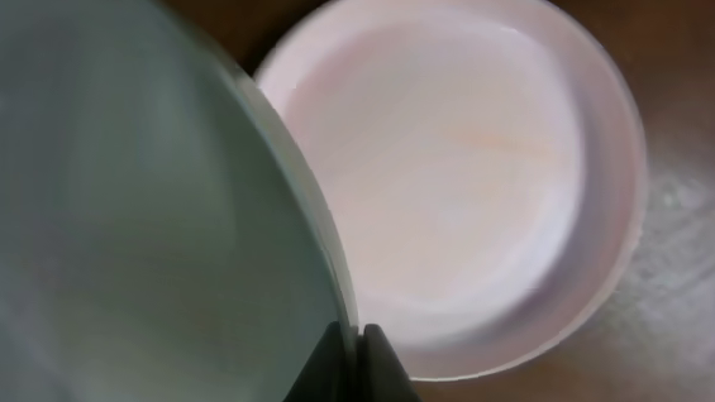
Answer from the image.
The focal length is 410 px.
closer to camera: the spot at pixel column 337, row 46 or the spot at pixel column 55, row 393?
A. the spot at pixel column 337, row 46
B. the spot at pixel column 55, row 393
B. the spot at pixel column 55, row 393
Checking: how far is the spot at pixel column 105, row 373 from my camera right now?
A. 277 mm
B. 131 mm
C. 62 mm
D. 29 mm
B. 131 mm
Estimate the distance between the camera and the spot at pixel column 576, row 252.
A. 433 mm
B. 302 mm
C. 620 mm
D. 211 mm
D. 211 mm
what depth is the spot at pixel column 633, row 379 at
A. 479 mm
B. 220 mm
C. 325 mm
B. 220 mm
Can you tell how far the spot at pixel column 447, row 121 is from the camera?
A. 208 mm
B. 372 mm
A. 208 mm
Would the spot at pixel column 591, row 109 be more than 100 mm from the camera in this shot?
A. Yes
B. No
A. Yes
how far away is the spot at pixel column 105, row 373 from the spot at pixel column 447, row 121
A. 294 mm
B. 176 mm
B. 176 mm
